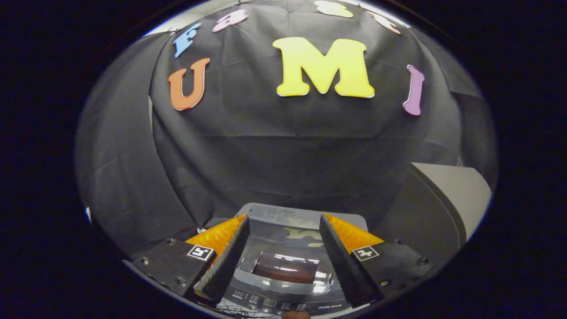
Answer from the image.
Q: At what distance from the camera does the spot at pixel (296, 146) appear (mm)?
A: around 557mm
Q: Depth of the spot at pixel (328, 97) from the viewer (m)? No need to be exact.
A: around 0.44m
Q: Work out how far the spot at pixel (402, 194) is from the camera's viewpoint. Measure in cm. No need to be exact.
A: around 53cm
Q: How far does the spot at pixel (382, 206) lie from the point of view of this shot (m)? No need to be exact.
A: around 0.59m
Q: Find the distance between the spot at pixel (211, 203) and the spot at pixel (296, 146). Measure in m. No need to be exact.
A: around 0.79m
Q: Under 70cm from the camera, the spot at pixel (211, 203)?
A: no
